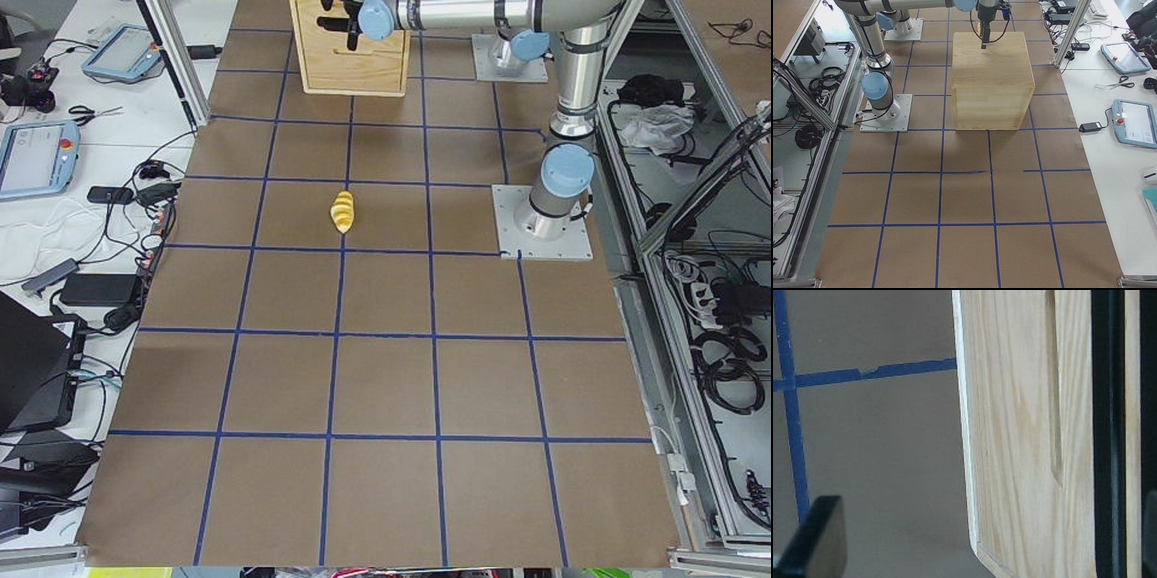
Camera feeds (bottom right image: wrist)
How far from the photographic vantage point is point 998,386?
36.5 centimetres

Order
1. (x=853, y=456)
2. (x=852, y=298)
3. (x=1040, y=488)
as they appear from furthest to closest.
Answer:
1. (x=853, y=456)
2. (x=852, y=298)
3. (x=1040, y=488)

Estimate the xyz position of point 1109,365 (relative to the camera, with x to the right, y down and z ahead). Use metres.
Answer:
(0.053, -0.025, 0.183)

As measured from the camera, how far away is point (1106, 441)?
19.2 cm

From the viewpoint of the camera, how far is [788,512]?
0.40 m

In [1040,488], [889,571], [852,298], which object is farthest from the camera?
[889,571]

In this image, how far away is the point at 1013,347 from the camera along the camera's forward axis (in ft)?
1.09

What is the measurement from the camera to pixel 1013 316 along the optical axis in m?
0.33

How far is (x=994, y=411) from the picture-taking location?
1.240 ft

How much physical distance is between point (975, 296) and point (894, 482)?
6.60 inches

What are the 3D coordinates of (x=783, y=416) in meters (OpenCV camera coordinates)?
(-0.139, -0.013, 0.383)

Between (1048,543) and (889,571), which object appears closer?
(1048,543)

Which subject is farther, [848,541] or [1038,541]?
[848,541]

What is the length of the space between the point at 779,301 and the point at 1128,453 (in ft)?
0.92

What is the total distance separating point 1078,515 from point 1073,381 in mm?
75

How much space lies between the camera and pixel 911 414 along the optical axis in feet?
1.38

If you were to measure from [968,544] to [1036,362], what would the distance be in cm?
21.7

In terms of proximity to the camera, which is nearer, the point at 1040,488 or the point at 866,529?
the point at 1040,488

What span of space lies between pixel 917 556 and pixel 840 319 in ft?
0.70

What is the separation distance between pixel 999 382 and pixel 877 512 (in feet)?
0.51

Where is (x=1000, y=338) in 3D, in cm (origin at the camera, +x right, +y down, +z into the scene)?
(2.5, -6.7, 34.9)

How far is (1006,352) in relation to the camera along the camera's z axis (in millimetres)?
345

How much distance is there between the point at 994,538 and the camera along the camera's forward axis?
41.6 cm
